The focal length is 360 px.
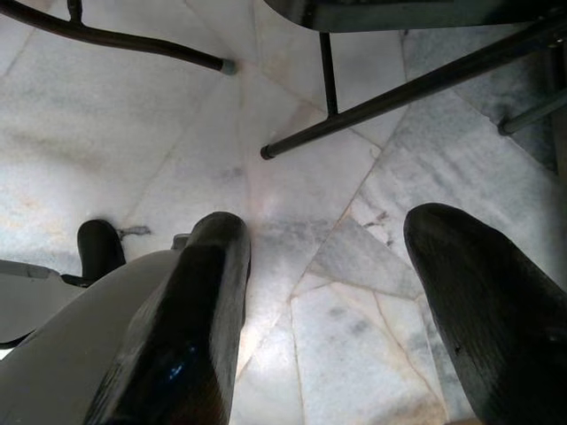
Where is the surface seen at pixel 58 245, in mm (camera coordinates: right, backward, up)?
(-404, -642, -69)

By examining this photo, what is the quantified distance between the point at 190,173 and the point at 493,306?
0.62m

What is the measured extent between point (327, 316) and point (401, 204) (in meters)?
0.24

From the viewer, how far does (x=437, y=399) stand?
2.142 feet

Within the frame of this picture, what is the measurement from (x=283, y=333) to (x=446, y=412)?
0.34 meters

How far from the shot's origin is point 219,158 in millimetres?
640

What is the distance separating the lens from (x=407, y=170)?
0.65 metres

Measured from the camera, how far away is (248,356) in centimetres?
65.4

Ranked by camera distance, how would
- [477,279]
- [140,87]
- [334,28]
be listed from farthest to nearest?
1. [140,87]
2. [334,28]
3. [477,279]

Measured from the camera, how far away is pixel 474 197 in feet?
2.14

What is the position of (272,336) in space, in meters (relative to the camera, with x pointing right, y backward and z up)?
(-0.019, -0.653, -0.237)

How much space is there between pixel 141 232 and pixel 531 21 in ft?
2.00

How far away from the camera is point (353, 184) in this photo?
64.4 centimetres

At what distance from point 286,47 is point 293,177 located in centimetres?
23.1

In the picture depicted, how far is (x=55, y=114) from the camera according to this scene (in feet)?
2.07

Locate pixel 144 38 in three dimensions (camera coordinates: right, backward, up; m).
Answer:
(-0.187, -0.483, 0.228)

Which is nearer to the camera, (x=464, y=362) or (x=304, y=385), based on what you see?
(x=464, y=362)

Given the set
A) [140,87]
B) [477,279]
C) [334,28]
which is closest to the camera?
[477,279]

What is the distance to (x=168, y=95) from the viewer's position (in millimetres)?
633

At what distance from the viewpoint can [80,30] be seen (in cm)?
42.1

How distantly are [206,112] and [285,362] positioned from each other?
0.47m

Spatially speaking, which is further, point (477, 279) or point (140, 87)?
point (140, 87)

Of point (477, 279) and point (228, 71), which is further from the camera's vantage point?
point (228, 71)
